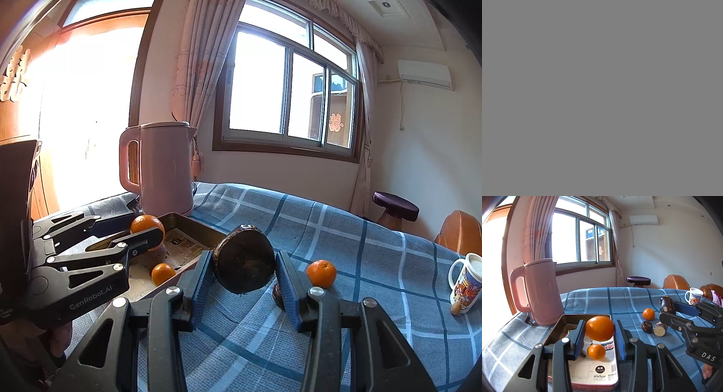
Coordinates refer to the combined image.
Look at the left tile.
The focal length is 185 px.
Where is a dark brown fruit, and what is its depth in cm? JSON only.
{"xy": [244, 263], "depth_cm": 10.8}
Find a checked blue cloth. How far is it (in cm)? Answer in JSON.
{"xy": [346, 240], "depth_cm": 34.1}
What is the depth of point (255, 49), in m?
1.061
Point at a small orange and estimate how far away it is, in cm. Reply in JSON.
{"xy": [162, 273], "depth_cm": 21.2}
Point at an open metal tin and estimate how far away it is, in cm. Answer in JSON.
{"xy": [192, 225], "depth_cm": 33.2}
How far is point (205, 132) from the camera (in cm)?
109.3
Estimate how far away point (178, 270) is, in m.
0.264
